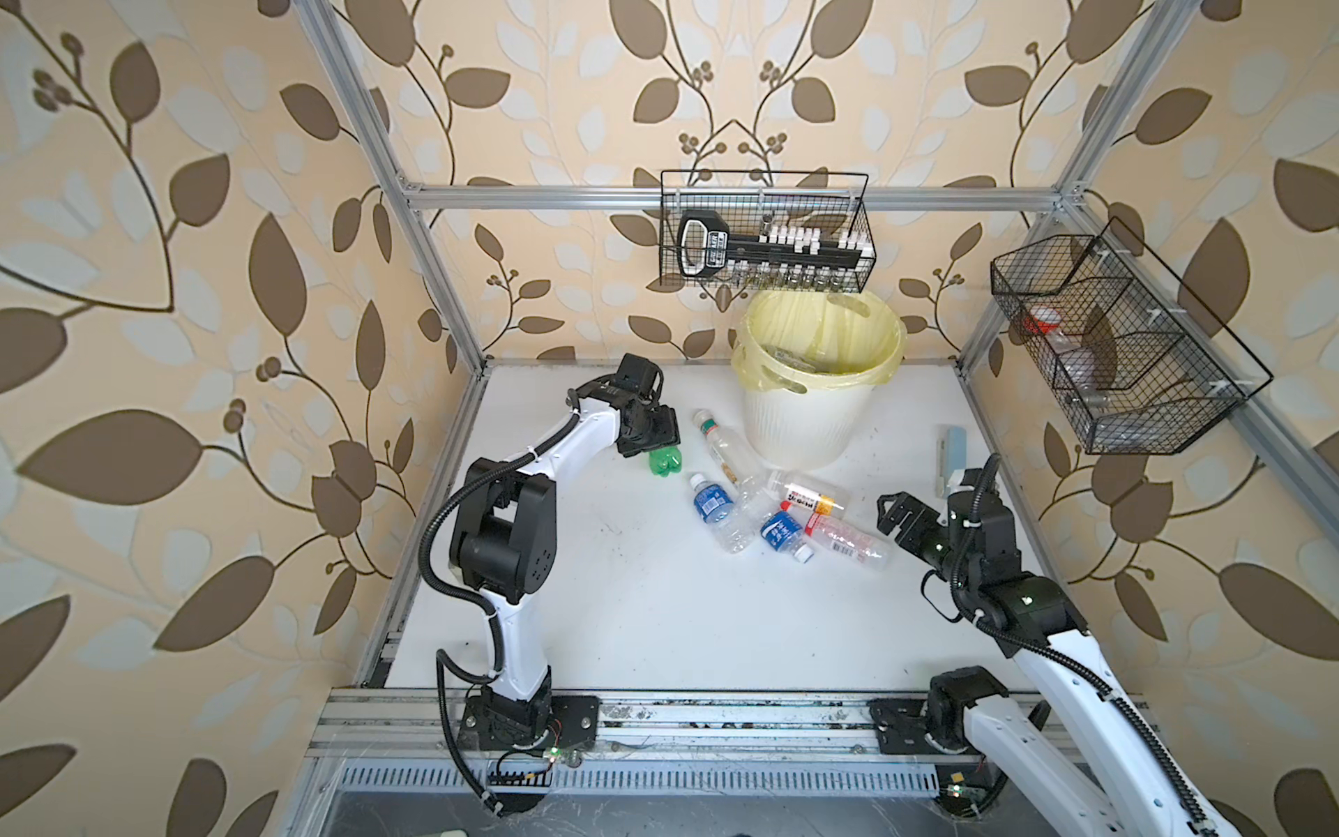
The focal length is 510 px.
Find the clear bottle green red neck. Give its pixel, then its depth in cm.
(743, 469), 103.5 cm
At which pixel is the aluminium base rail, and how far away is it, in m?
(634, 728), 0.762 m
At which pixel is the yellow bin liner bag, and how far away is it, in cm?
(814, 340), 105.3 cm
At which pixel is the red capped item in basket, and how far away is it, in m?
(1042, 319), 0.816 m
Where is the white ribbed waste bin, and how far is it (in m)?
(822, 428), 0.911 m
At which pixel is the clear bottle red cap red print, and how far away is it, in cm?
(844, 540), 88.1 cm
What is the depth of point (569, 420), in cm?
61.7
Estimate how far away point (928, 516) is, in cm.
68.7
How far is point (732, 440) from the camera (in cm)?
105.9
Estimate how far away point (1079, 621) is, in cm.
51.0
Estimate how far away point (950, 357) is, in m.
1.25
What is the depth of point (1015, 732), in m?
0.59
